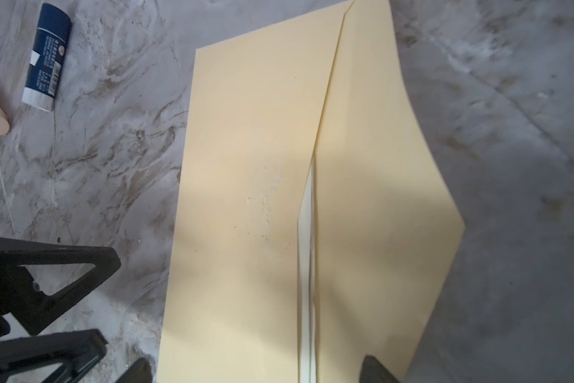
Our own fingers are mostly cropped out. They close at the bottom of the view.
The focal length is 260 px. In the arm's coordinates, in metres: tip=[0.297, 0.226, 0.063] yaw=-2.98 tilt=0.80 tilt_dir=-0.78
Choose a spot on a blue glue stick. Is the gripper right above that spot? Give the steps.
Blue glue stick: pixel (54, 23)
Going straight down, the gripper lands at: (299, 339)
Offset right in the image ≈ -0.250 m
Offset up in the image ≈ 0.268 m
Image right, in the arm's axes = (cos(yaw), sin(yaw)) = (cos(-2.98), sin(-2.98)) = (-0.987, -0.161)
Image up, in the arm's axes = (-sin(yaw), cos(yaw)) = (0.161, -0.987)
Move = offset right × image right + offset up × image up = -0.250 × (-0.987, -0.161) + 0.268 × (0.161, -0.987) = (0.290, -0.224) m
Goal = tip + move = (0.297, 0.226) + (0.290, -0.224) = (0.587, 0.002) m
Distance to move = √(0.290² + (-0.224)²) = 0.366 m
Lined up (within 0.02 m)? 0.366 ≥ 0.02, so no
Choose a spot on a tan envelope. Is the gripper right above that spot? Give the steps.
Tan envelope: pixel (296, 86)
Going straight down, the gripper lands at: (299, 339)
Offset right in the image ≈ 0.004 m
Offset up in the image ≈ 0.128 m
Image right, in the arm's axes = (cos(yaw), sin(yaw)) = (cos(-2.98), sin(-2.98)) = (-0.987, -0.161)
Image up, in the arm's axes = (-sin(yaw), cos(yaw)) = (0.161, -0.987)
Move = offset right × image right + offset up × image up = 0.004 × (-0.987, -0.161) + 0.128 × (0.161, -0.987) = (0.017, -0.127) m
Goal = tip + move = (0.297, 0.226) + (0.017, -0.127) = (0.314, 0.099) m
Distance to move = √(0.017² + (-0.127)²) = 0.128 m
Lined up (within 0.02 m)? 0.128 ≥ 0.02, so no
